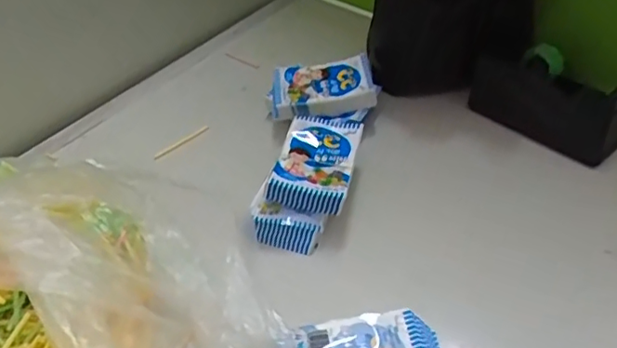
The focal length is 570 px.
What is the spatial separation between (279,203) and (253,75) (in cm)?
29.4

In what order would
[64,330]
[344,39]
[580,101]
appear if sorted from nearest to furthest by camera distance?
[64,330] < [580,101] < [344,39]

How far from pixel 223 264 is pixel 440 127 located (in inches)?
12.95

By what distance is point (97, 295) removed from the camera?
410 mm

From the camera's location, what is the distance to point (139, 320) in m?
0.425

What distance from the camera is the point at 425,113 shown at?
65.3 centimetres

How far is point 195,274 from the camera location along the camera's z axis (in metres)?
0.437

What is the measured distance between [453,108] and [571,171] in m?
0.139

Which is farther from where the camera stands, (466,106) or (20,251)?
(466,106)

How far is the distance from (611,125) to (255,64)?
0.428m

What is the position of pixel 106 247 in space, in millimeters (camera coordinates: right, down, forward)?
(-162, 58, 459)

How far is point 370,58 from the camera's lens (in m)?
0.663

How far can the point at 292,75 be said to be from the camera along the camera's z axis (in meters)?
0.638

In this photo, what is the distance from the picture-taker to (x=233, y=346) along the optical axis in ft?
1.318

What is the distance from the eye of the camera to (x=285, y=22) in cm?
100.0

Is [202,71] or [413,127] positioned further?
[202,71]

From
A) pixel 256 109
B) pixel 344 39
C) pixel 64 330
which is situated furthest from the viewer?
pixel 344 39

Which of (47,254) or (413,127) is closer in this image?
(47,254)

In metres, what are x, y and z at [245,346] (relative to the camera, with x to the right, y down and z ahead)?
(-0.043, 0.119, 0.398)

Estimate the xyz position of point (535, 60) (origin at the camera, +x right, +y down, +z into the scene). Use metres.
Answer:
(0.222, -0.111, 0.562)

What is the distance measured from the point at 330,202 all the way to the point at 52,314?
0.230m

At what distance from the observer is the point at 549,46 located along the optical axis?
1.800 ft

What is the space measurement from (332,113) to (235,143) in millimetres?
188
